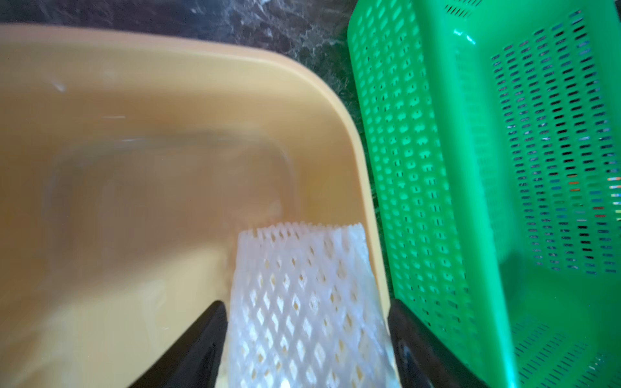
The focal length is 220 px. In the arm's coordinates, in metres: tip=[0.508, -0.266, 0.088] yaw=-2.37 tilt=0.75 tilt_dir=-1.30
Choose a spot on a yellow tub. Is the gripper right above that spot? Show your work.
Yellow tub: pixel (134, 100)
Spot straight below the gripper: (305, 311)
Error right in the picture ≈ -0.076 m
Error up in the picture ≈ 0.088 m
Picture right, in the arm's axes = (cos(yaw), sin(yaw)) = (cos(-2.37), sin(-2.37)) = (-0.717, -0.697)
Picture up, in the arm's axes = (-sin(yaw), cos(yaw)) = (0.697, -0.717)
Move = error right × picture right + error up × picture up = -0.076 × (-0.717, -0.697) + 0.088 × (0.697, -0.717) = (0.116, -0.010) m
Target = tip + move = (0.508, -0.266) + (0.116, -0.010) = (0.624, -0.276) m
Distance to move = √(0.116² + (-0.010)²) = 0.116 m
Lined up (within 0.02 m)? 0.116 ≥ 0.02, so no
